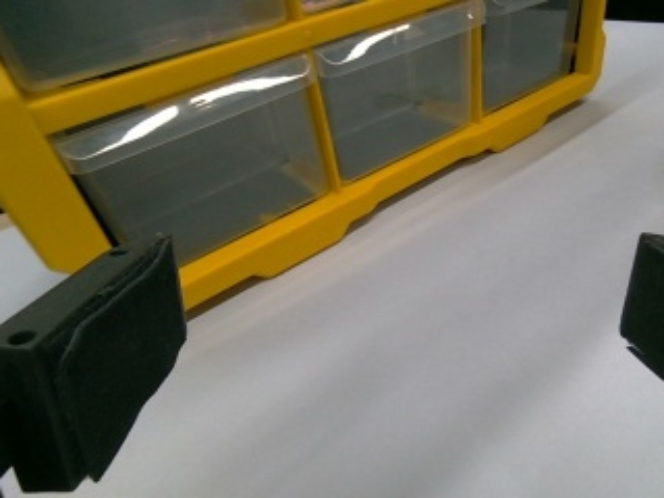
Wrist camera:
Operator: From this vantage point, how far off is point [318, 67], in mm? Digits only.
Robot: 225
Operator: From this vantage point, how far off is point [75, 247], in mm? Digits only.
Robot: 200
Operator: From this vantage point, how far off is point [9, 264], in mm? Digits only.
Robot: 327
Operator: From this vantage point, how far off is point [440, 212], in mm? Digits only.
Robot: 277
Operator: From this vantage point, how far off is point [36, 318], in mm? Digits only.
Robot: 66
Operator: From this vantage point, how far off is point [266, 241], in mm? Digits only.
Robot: 245
